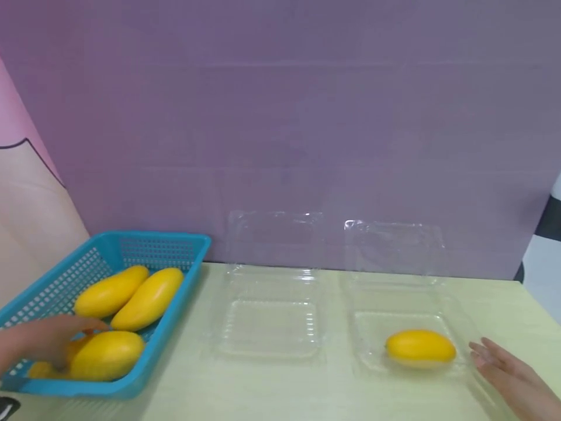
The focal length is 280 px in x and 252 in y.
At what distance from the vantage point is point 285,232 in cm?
61.8

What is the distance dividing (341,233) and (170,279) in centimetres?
36.6

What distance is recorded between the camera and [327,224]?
608 mm

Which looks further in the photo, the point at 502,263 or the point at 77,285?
the point at 502,263

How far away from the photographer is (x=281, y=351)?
1.570 feet

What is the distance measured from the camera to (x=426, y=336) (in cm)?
44.6

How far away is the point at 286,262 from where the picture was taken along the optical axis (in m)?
0.611

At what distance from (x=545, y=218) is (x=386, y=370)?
47.1 cm

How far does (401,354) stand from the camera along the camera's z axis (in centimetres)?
44.0

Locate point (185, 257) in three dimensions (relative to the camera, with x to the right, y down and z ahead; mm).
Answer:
(-214, 117, 637)

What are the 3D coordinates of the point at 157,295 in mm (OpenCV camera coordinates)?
(-229, 174, 525)

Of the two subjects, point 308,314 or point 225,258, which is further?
point 225,258

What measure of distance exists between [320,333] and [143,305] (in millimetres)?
325

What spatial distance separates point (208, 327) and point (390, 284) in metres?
0.372

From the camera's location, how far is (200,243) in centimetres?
61.7

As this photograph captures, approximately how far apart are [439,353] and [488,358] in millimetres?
66

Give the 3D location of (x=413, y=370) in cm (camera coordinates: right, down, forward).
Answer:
(21.4, 28.4, 44.0)

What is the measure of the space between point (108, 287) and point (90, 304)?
1.57 inches

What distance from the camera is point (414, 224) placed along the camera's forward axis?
23.24 inches

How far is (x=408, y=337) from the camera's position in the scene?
44.5 cm
